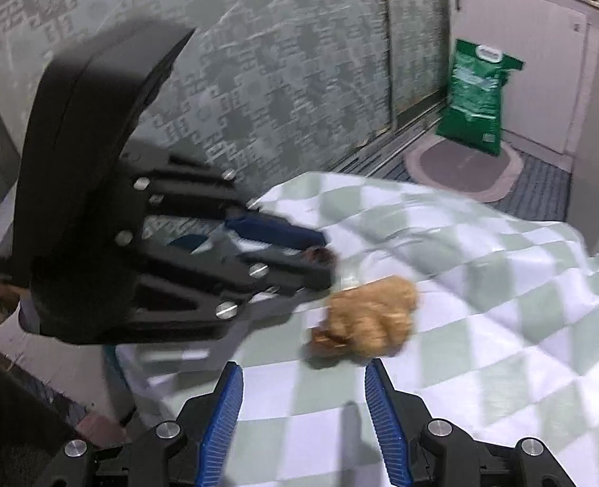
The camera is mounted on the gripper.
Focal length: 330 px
Tell me which of the spot at x=222, y=57 and the spot at x=490, y=73 sits nearer to the lens.
The spot at x=222, y=57.
Tell me the distance from the viewpoint to the spot at x=426, y=268.
~17.3 cm.
Which sits closer to the camera, the spot at x=307, y=16 or the spot at x=525, y=111, in this frame?
The spot at x=307, y=16.
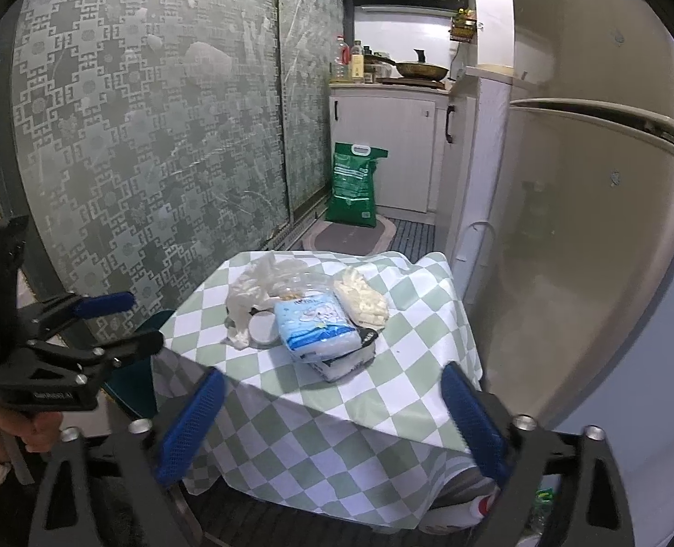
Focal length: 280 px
Tell me which of the spot at x=341, y=98 and the spot at x=237, y=128 sits nearer to the lens.
The spot at x=237, y=128.
Tell me the distance from the viewpoint to the spot at x=515, y=242.
~32.7 cm.
Which sits closer to the camera, the spot at x=118, y=182 or the spot at x=296, y=454, in this frame?
The spot at x=296, y=454.
